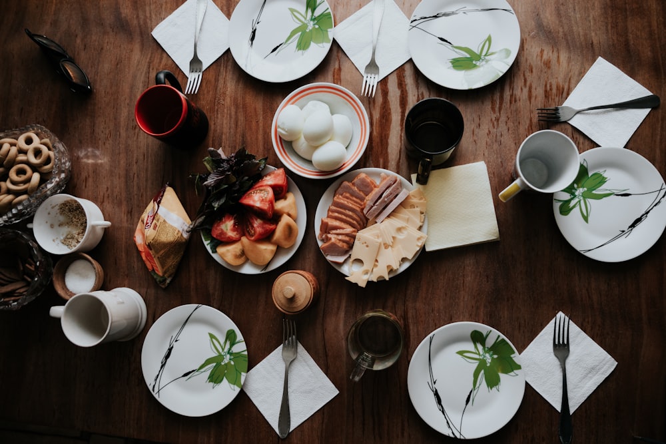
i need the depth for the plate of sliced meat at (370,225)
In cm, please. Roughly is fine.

81 cm

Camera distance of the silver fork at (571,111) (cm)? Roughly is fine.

81 cm

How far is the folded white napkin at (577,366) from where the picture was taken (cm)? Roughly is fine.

79 cm

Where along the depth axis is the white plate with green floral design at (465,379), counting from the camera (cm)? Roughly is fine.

79 cm

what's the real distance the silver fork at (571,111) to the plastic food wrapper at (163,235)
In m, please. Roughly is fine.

0.70 m

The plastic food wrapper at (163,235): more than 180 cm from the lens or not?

nope

